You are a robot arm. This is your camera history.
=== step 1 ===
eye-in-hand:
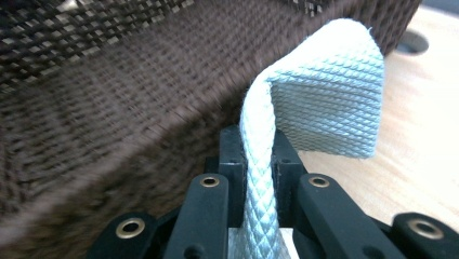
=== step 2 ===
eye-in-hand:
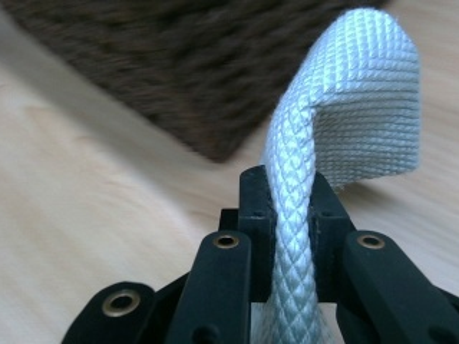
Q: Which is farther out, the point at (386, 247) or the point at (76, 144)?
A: point at (76, 144)
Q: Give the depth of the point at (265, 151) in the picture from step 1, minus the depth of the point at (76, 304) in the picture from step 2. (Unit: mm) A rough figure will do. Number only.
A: -78
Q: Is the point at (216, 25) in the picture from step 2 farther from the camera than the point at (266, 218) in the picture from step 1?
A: yes
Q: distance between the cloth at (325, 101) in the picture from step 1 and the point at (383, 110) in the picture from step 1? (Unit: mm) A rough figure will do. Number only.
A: 169
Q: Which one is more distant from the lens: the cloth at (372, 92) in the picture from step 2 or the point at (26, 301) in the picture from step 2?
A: point at (26, 301) in the picture from step 2
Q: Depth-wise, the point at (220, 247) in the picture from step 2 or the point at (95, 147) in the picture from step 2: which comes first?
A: point at (220, 247) in the picture from step 2
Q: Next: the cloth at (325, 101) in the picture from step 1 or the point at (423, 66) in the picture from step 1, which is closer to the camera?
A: cloth at (325, 101) in the picture from step 1
